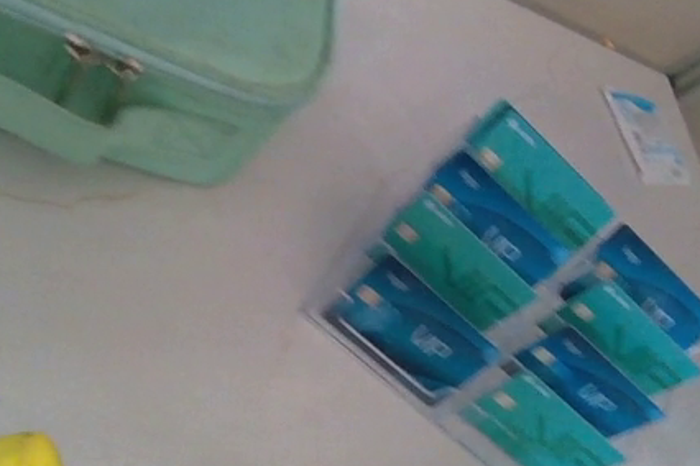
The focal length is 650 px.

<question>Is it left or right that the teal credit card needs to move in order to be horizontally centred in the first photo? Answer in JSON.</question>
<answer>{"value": "left"}</answer>
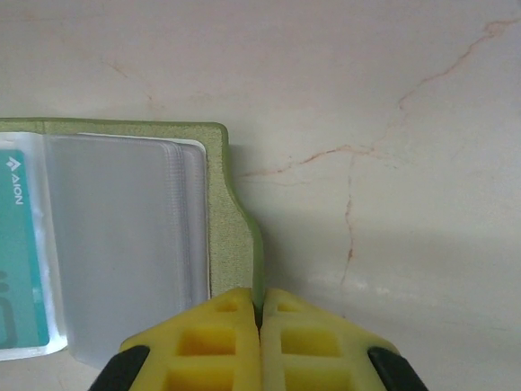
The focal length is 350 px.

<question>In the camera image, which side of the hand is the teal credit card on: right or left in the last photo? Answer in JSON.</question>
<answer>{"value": "left"}</answer>
